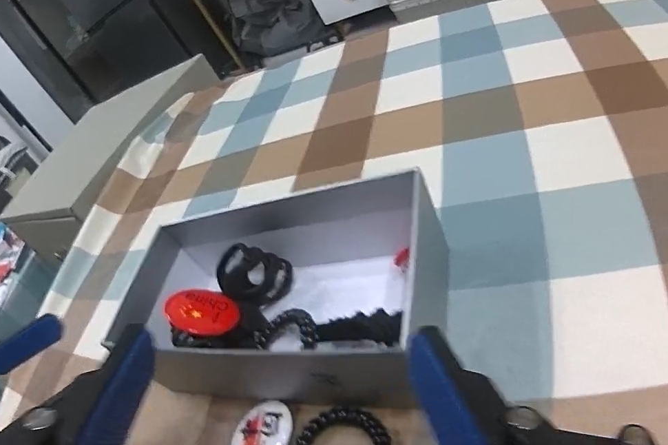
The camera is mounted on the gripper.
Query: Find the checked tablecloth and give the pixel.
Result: (582, 153)
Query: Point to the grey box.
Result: (286, 377)
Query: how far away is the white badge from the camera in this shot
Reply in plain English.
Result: Estimated at 0.200 meters.
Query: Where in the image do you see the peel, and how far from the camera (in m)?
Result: I can't find the peel in this picture.
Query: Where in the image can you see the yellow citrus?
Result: This photo doesn't show any yellow citrus.
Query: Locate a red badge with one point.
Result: (202, 310)
